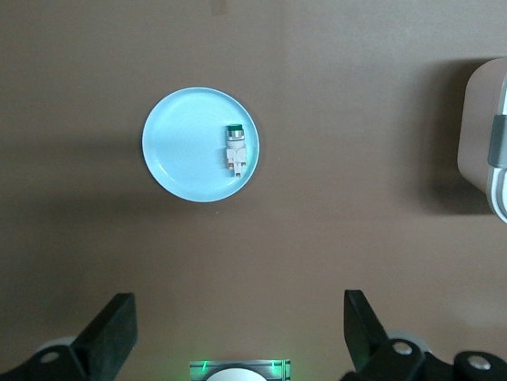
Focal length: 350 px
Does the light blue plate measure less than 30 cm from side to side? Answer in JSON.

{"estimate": true}

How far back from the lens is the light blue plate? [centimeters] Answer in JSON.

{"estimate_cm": 56.3}

